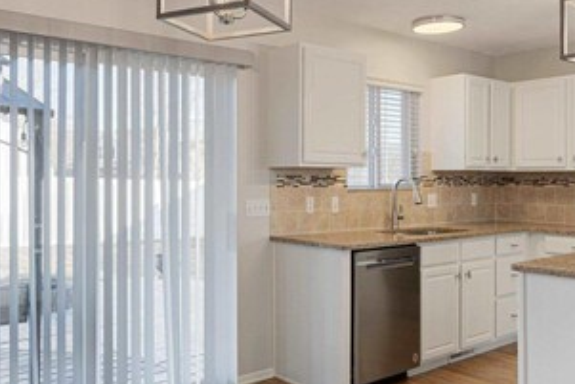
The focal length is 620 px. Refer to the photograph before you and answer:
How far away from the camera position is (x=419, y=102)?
17.3ft

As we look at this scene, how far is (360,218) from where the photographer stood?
4.70m

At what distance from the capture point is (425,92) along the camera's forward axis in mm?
5297

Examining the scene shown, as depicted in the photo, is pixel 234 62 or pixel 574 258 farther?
pixel 234 62

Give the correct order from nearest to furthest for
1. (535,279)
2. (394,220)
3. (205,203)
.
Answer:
(535,279)
(205,203)
(394,220)

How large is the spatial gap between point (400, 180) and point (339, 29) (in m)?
1.21

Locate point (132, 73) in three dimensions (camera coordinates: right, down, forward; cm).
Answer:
(-85, -65, 333)

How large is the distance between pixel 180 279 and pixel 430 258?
5.53ft

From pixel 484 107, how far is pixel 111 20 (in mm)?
3299

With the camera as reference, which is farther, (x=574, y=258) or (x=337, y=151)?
(x=337, y=151)

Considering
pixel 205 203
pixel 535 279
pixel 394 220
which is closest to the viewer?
pixel 535 279

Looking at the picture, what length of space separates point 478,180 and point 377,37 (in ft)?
6.02

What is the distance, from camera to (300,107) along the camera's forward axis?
3.85 meters

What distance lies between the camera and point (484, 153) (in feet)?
17.5

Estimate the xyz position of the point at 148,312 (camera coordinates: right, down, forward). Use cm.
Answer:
(-78, 67, 343)

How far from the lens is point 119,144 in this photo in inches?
129

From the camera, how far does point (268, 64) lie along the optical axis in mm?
4026

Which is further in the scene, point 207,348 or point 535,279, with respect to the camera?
point 207,348

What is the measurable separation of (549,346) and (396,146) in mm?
2567

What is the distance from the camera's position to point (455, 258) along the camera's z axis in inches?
174

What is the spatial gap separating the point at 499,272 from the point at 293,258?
1.79 meters

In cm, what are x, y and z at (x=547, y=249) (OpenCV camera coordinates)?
(201, 44, 510)

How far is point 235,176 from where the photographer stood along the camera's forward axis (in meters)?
3.88
